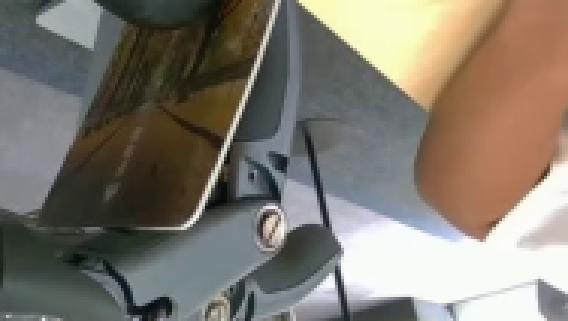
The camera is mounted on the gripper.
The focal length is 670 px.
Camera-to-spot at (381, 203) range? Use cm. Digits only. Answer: 335
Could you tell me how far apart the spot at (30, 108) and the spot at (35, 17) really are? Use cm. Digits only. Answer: 46
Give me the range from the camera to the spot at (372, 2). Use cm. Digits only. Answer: 42
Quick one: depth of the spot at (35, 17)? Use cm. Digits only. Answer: 155
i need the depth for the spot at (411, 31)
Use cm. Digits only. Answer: 46
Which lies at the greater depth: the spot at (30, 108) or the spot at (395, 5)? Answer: spot at (30, 108)
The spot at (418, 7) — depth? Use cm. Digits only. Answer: 43
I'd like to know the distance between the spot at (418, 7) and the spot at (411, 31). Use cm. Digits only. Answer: 3
